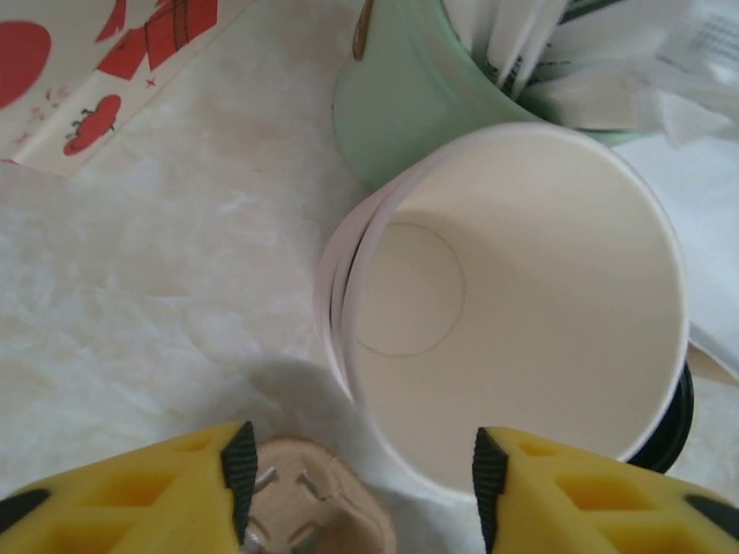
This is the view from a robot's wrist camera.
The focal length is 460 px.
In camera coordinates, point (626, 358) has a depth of 13 cm.
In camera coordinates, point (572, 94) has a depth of 10 cm.
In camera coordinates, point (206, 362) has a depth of 26 cm.
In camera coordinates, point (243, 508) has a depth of 9 cm.
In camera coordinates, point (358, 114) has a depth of 21 cm.
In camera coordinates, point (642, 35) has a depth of 7 cm.
